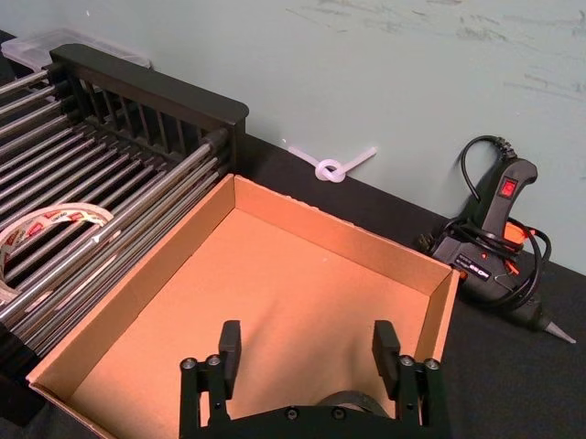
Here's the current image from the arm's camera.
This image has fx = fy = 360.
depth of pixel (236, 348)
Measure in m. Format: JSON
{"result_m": 0.166}
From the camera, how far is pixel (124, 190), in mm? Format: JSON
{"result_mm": 326}
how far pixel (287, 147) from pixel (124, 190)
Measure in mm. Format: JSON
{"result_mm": 172}
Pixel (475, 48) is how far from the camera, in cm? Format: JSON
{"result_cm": 24.7}
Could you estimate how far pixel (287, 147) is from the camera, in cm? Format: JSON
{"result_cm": 39.9}
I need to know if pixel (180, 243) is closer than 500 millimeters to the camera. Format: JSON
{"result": true}
